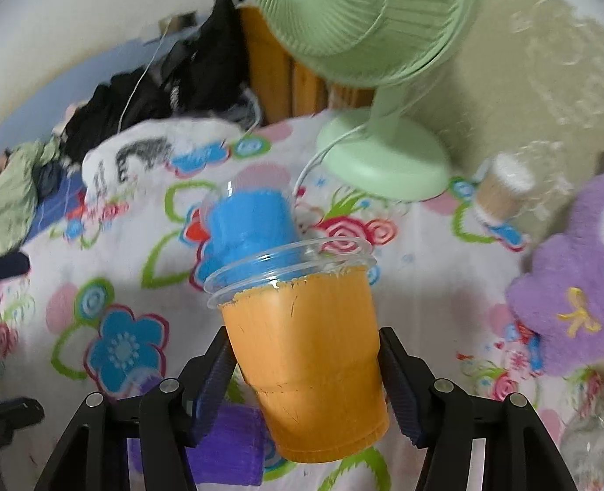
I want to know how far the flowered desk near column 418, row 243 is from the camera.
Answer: about 24.3 cm
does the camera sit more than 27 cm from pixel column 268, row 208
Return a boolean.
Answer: false
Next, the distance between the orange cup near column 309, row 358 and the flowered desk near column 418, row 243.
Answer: about 19.7 cm
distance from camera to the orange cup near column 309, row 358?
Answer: about 8.4 cm
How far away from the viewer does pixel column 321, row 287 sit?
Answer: about 9.0 cm
